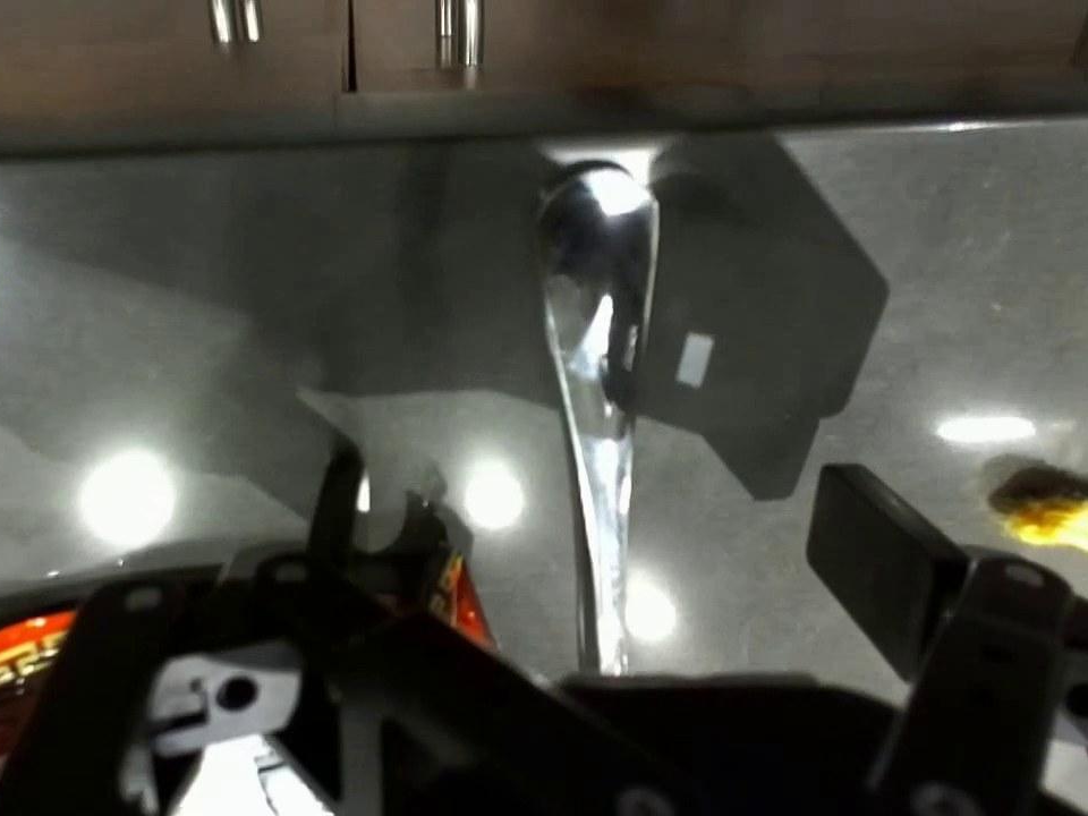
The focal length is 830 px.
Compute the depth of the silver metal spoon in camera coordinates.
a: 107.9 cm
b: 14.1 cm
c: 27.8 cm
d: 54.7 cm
b: 14.1 cm
